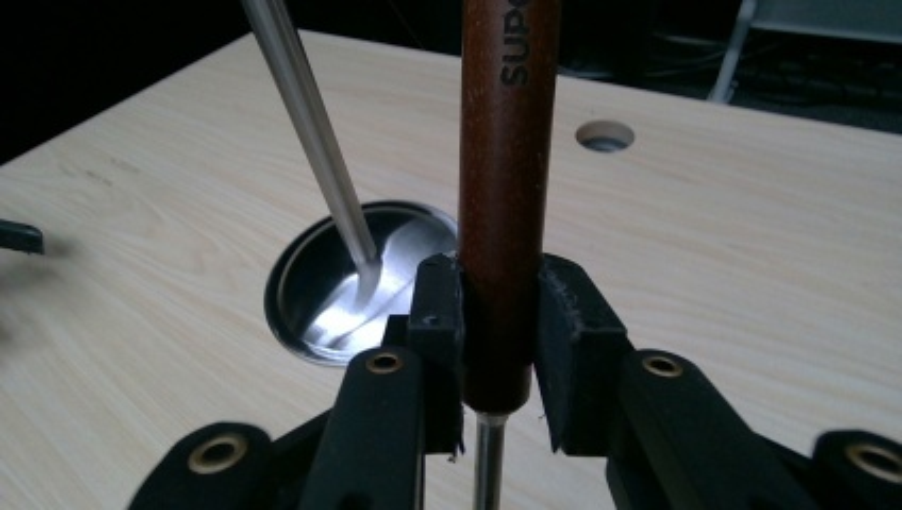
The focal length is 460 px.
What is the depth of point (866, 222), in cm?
29.3
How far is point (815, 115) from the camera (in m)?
1.401
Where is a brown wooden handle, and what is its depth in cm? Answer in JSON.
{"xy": [507, 192], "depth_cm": 8.4}
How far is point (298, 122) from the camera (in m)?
0.229
